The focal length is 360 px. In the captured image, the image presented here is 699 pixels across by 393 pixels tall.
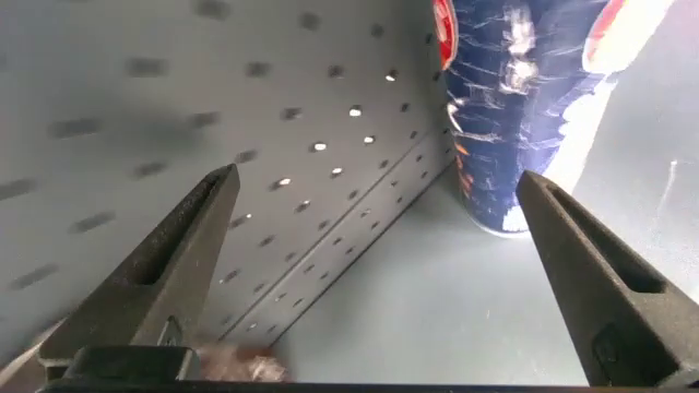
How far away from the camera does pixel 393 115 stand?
0.607ft

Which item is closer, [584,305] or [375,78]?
[584,305]

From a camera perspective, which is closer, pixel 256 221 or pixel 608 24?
pixel 608 24

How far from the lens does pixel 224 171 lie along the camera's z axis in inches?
4.62

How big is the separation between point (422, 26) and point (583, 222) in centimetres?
11.0

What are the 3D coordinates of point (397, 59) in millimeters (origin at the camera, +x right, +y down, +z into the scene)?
(21, -64, 163)

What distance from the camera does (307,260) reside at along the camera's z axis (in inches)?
8.47

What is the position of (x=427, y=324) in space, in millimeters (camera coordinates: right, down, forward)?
(49, 78, 226)

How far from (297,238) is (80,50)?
128mm

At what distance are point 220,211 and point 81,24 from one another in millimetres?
58

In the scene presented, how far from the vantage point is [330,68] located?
0.466 ft

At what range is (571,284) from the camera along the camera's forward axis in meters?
0.093

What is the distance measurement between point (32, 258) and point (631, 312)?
0.538 ft

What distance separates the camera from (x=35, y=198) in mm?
104

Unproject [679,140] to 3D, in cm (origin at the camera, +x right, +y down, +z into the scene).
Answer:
(20.6, -3.8, 22.4)

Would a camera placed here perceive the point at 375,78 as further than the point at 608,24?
Yes

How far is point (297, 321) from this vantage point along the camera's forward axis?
0.840 ft

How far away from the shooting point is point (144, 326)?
0.228ft

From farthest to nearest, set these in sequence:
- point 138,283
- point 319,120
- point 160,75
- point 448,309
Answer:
point 448,309, point 319,120, point 160,75, point 138,283

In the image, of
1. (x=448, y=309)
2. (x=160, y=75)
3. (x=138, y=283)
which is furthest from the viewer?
(x=448, y=309)

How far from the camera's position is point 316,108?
150 millimetres

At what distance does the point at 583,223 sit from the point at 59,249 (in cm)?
16.0

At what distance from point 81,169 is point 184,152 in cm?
3.0
